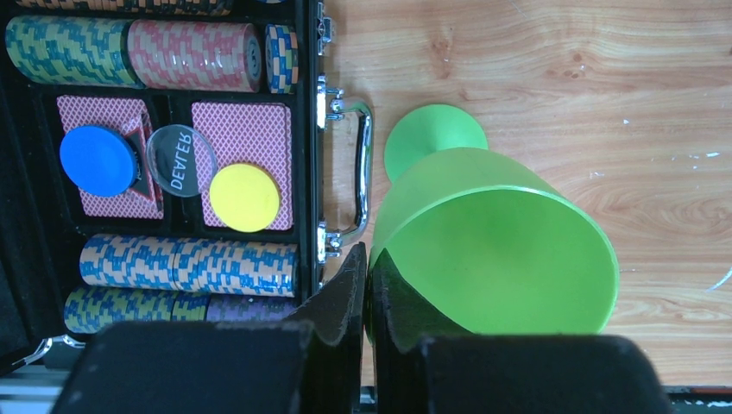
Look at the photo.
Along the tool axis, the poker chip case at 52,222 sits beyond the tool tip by 8.0 cm.
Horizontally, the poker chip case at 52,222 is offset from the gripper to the left.
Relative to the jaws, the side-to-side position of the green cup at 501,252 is 5.8 cm to the right.
